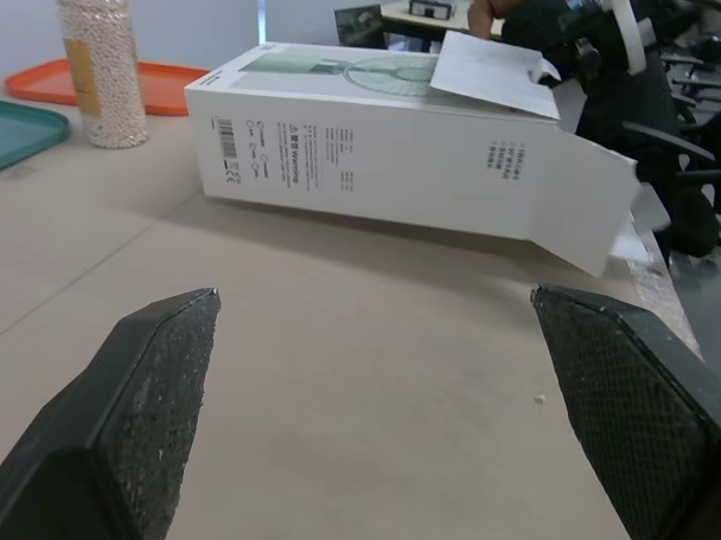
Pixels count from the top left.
Q: Find the distance between point (125, 354) and point (351, 367). I need it in centimeters.
A: 18.8
Q: Tell me the distance from the camera to point (269, 418). I need it in centimeters.
A: 21.4
Q: How far is point (376, 308) to point (439, 327) (centimeters)?
A: 4.0
Q: what is distance of point (376, 308) to the camera
I need it in centimeters.
A: 28.8
Q: Estimate the distance between the camera and point (125, 354). I need it in centimeters.
A: 6.5
Q: what depth is point (287, 465) at
I need it in centimeters.
A: 19.6
Q: Judging by depth only, is point (346, 232) nearer to the viewer than point (439, 327)? Answer yes or no.
A: no
